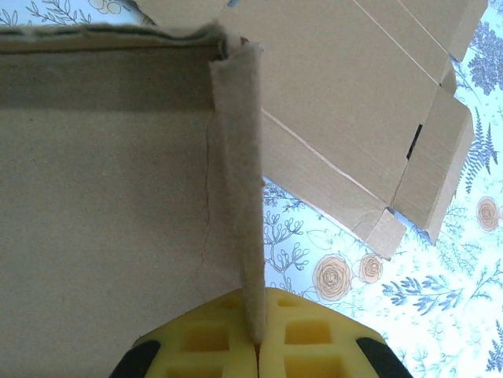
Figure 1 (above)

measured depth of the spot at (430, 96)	29.3cm.
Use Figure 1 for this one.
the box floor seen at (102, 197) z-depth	16.8cm.
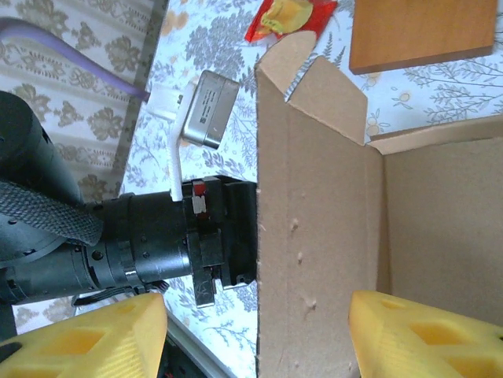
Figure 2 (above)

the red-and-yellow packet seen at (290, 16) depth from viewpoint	34.7cm.
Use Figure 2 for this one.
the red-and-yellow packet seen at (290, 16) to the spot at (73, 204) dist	31.2cm.
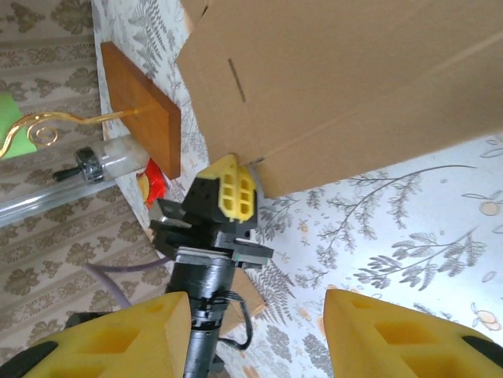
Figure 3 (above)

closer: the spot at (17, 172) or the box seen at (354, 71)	The box seen at (354, 71).
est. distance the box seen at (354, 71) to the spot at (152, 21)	28.8cm.
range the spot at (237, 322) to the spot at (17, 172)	63.4cm.
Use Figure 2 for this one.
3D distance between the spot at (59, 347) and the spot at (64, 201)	9.5cm.
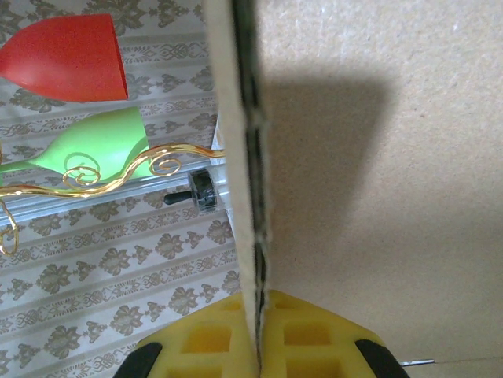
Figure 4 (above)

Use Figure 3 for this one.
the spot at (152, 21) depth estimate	36.1cm.
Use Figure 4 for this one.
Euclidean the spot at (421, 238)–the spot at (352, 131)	5.7cm.
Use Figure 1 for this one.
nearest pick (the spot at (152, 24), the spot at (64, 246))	The spot at (64, 246).
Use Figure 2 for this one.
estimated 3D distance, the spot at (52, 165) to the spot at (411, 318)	14.3cm.
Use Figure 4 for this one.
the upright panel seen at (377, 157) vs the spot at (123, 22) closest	The upright panel seen at (377, 157).
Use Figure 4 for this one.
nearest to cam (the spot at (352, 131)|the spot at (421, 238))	The spot at (352, 131).
